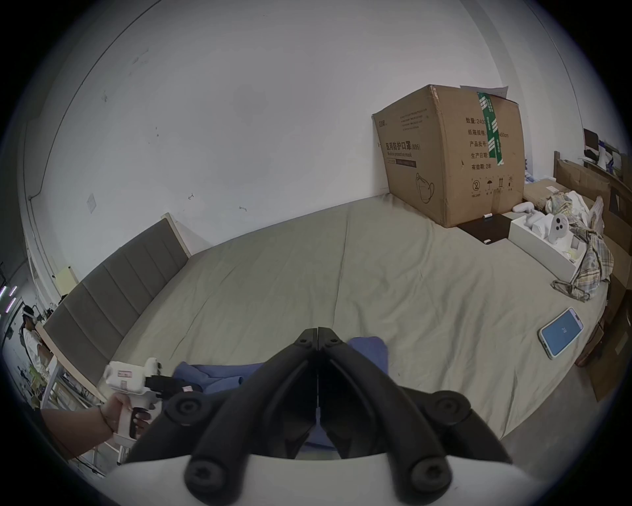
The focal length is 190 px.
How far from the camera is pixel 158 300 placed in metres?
0.745

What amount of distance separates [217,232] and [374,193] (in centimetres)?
109.3

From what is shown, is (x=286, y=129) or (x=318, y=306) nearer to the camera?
(x=318, y=306)

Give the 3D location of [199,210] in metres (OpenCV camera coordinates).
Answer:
(-0.802, -0.292, 1.108)

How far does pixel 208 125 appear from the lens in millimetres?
844

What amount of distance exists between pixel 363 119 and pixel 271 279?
1.009 metres

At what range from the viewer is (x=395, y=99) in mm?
814

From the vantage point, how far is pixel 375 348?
0.291 meters

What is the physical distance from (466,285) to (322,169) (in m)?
0.948

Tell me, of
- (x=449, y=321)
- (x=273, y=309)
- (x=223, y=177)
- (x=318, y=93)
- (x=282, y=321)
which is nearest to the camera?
(x=449, y=321)

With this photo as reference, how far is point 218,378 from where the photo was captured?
0.301 m

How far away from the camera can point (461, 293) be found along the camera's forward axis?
328 millimetres

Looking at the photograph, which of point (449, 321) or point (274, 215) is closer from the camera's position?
point (449, 321)

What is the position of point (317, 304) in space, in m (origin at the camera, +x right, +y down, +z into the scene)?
(0.003, 0.125, 0.449)

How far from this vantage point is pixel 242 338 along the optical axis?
1.344 feet

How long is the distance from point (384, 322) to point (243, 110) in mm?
1222

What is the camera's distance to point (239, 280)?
2.177ft

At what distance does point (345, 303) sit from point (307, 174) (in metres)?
0.859

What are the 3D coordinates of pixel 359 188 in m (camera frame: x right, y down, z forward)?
(0.268, -0.399, 1.090)

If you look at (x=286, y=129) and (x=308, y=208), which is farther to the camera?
(x=308, y=208)

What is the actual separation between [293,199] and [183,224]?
2.777 ft

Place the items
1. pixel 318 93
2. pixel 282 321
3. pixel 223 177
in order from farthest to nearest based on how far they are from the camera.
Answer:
1. pixel 223 177
2. pixel 318 93
3. pixel 282 321

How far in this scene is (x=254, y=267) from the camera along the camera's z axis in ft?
2.361
